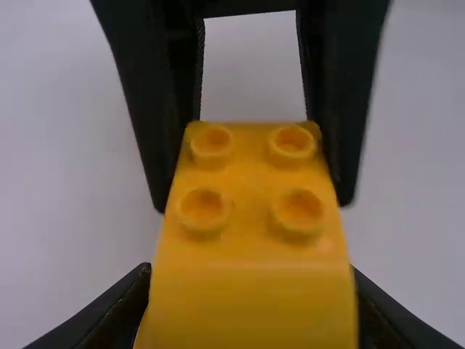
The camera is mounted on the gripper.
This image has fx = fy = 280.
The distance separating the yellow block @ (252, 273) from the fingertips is 1.9 inches.
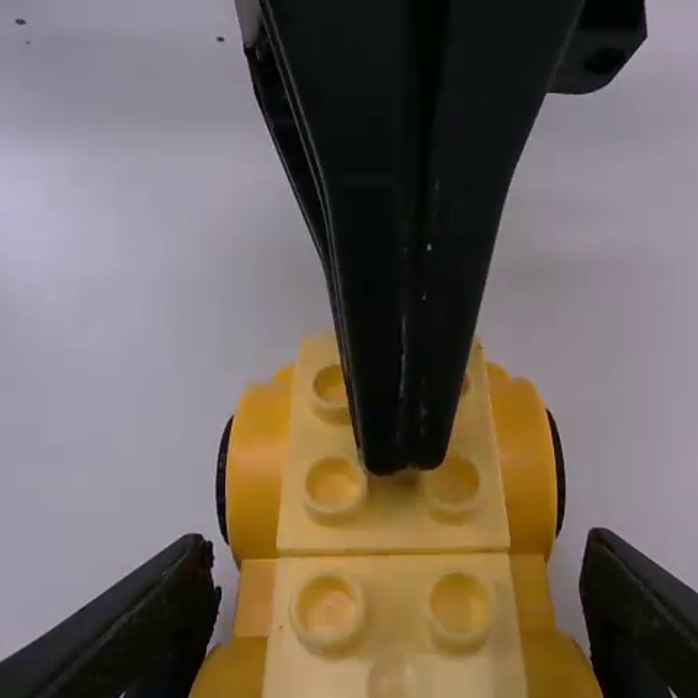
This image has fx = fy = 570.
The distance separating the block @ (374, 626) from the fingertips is 1.2 inches.
